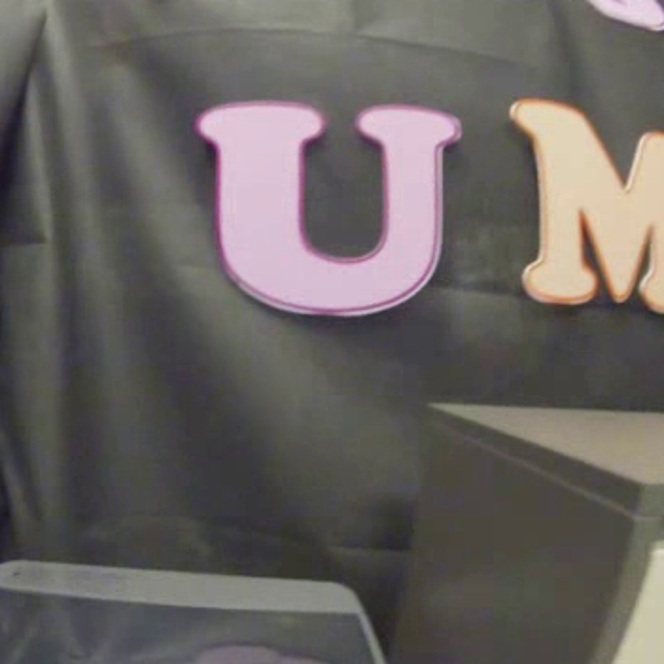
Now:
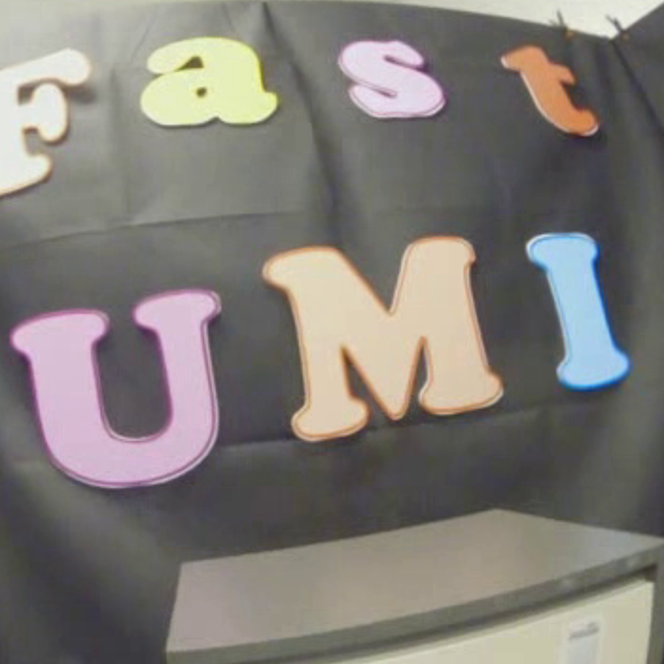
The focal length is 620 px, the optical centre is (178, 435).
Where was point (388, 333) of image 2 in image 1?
[622, 211]
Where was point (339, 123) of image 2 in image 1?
[572, 8]
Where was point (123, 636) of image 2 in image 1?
[274, 497]
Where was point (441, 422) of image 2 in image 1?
[652, 320]
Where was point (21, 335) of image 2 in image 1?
[213, 121]
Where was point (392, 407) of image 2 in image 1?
[617, 288]
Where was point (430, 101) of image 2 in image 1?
[654, 18]
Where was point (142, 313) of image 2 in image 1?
[369, 121]
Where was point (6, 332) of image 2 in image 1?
[193, 116]
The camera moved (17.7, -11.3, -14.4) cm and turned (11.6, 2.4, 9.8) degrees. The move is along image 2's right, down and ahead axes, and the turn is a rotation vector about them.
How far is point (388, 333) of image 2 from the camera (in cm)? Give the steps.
Same point in image 1: (622, 211)
Lens distortion: too large to triangulate
Depth by eye ≈ 77.9 cm
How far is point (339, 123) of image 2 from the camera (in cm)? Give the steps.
Same point in image 1: (572, 8)
Lens distortion: too large to triangulate
Depth by eye ≈ 82.4 cm
